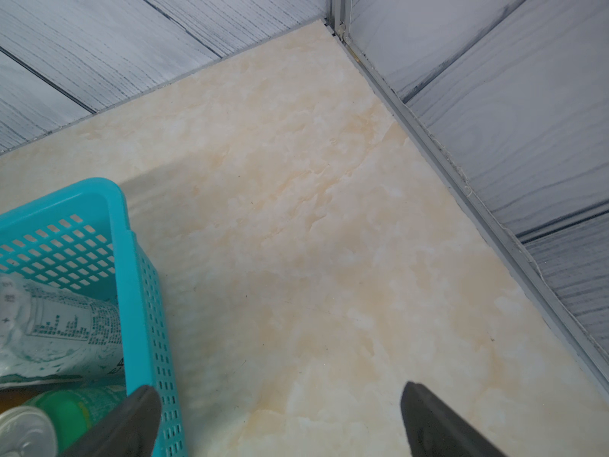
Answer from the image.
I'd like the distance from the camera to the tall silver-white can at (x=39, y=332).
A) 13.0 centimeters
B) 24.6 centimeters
A
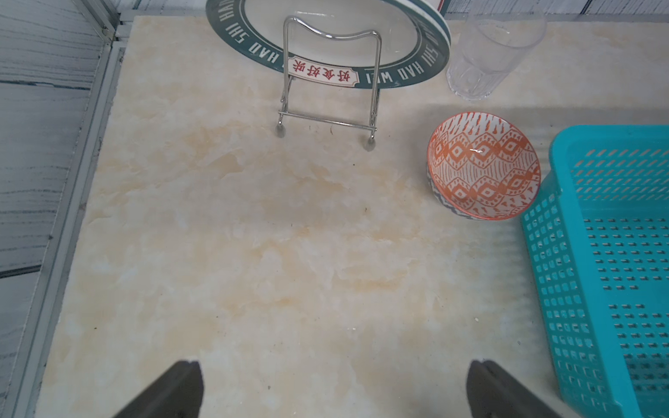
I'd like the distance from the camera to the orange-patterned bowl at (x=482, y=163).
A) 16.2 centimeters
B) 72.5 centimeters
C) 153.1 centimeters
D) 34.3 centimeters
D
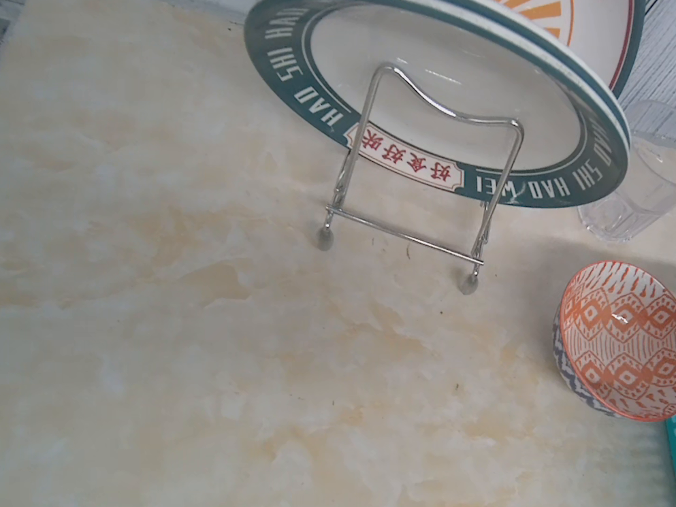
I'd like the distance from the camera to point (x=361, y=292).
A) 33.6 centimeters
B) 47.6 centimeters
A
